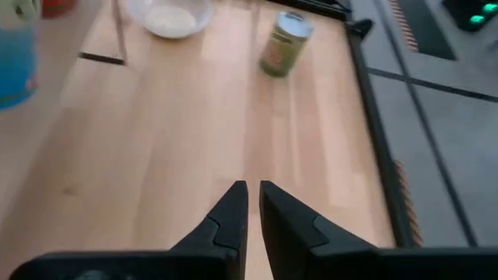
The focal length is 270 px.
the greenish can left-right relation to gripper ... right
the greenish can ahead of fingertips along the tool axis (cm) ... 41
